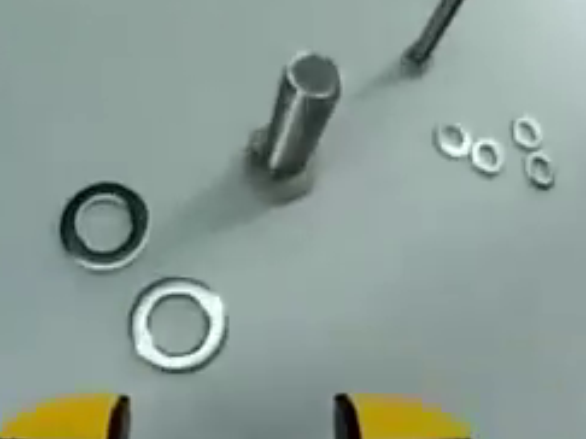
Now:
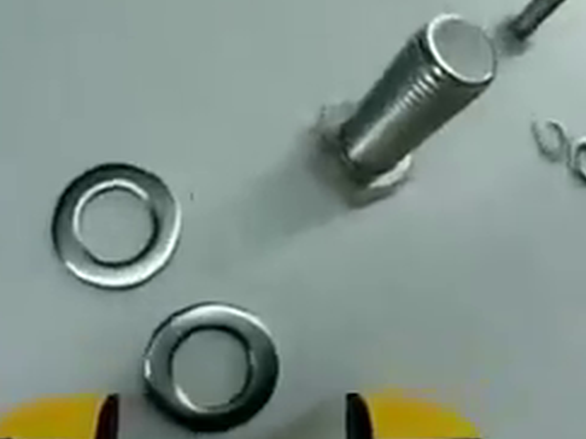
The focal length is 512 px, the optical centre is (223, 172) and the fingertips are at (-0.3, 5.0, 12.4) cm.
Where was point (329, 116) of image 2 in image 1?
[258, 137]
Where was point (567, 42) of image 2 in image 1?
[478, 56]
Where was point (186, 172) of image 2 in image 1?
[154, 185]
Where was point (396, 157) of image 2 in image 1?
[301, 162]
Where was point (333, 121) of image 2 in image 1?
[261, 140]
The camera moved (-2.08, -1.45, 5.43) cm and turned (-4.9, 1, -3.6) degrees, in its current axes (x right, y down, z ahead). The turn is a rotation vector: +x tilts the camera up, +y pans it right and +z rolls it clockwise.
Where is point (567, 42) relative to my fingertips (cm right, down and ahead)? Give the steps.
Same point in image 1: (478, 56)
Lens distortion: too large to triangulate
Estimated depth ≈ 18.8 cm
Right of the camera ≈ 15.6 cm
Down from the camera ≈ -5.9 cm
Offset = (right, down, depth) - fingertips = (15.6, -5.9, 18.8) - (-0.3, 5.0, 12.4) = (15.9, -10.9, 6.4) cm
Would closing now pinch that exact spot? no
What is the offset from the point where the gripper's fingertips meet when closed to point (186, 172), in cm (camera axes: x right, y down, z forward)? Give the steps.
Same point in image 1: (154, 185)
Lens distortion: small
Corrected for the turn = (154, 185) rotated by (4.9, -1, 3.6) degrees = (145, 137)
Shift in x = 145 - 186 = -41 px
Pixels from centre = 145 - 223 = -78 px
Depth = (focal length · move right - pixels from centre · move ahead) / shift = (512 · (-2.08) - (-78) · 5.43) / (-41) = (-1064.96 - (-423.54)) / (-41) = -641.42 / (-41) = 15.6 cm
Right of the camera = (x - centre x) · depth / focal length = (186 - 223) · 15.6 / 512 = -1.1 cm
Down from the camera = (y - centre y) · depth / focal length = (172 - 172) · 15.6 / 512 = 0.0 cm
Offset = (right, down, depth) - fingertips = (-1.1, 0.0, 15.6) - (-0.3, 5.0, 12.4) = (-0.8, -5.0, 3.2) cm
Would closing now pinch that exact spot? no
